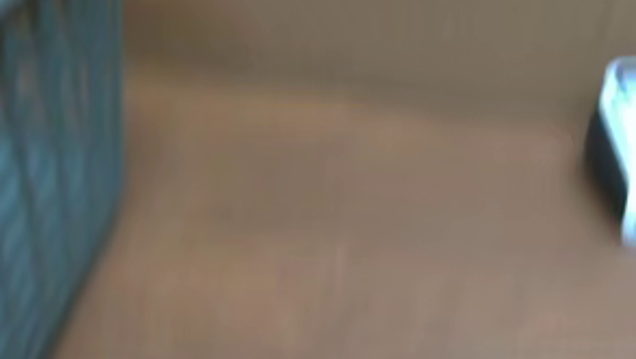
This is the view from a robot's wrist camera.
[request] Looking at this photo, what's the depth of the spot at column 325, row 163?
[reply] Somewhere near 0.648 metres.
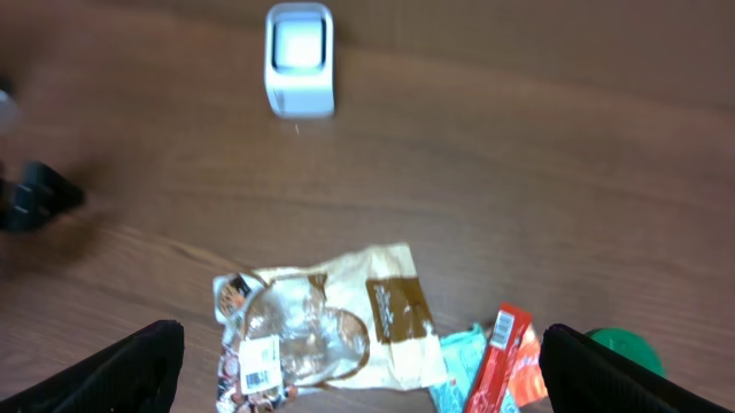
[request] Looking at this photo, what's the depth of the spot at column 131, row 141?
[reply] Somewhere near 0.528 metres.
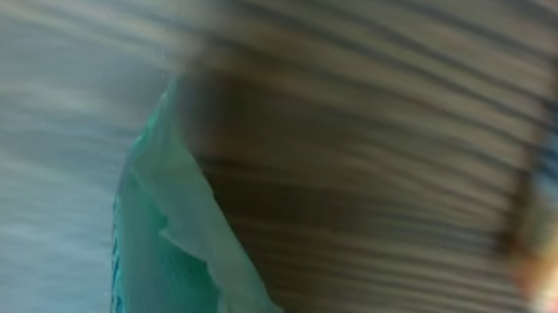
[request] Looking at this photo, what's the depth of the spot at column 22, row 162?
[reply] Somewhere near 0.157 metres.
